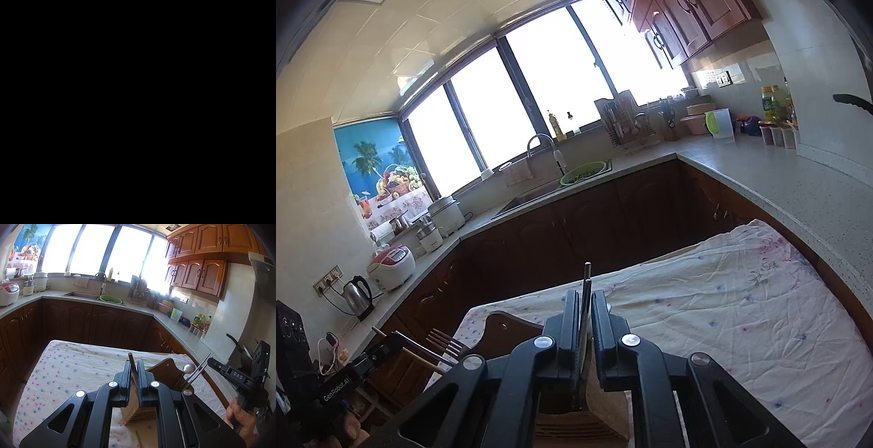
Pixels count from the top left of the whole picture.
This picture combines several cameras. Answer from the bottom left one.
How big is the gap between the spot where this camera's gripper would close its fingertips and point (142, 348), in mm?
1317

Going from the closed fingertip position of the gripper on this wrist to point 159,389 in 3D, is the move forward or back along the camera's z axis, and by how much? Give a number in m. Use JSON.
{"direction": "back", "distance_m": 0.062}

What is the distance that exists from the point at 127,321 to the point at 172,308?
29.11 inches

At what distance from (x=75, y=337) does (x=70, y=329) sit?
11.8cm

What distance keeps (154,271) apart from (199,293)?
102.2 centimetres

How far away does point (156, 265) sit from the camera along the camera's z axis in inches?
63.23

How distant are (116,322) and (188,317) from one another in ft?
3.32

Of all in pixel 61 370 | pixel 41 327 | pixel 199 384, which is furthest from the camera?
pixel 41 327

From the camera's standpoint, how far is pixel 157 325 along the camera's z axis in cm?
112.6

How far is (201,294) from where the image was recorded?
96.9 centimetres

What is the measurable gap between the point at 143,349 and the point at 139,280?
98.0cm

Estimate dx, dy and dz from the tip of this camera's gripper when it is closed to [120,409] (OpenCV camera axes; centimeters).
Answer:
(-3.5, 16.8, 11.6)

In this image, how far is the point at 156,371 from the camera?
0.681ft

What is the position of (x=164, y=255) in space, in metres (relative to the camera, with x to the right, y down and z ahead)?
(0.554, -1.416, 1.389)

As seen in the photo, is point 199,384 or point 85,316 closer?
point 199,384

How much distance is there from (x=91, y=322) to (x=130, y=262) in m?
1.25

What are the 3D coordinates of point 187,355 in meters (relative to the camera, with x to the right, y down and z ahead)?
(0.377, 0.125, 0.655)

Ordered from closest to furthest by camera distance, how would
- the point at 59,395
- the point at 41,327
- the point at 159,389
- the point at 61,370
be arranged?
the point at 159,389 < the point at 59,395 < the point at 61,370 < the point at 41,327

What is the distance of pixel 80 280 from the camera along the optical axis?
4.391ft

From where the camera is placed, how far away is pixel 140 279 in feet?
4.54

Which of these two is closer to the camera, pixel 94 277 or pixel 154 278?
pixel 94 277

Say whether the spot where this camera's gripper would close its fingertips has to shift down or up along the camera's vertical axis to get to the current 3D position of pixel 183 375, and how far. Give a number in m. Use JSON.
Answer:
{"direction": "down", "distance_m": 0.064}

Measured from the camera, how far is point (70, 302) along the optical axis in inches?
39.18

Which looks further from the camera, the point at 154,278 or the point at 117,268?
the point at 154,278

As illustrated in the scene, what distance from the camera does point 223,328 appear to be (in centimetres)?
65.5

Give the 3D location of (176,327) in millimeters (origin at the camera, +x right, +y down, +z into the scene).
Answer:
(448, -104, 1033)

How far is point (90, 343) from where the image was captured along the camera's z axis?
1.29 metres
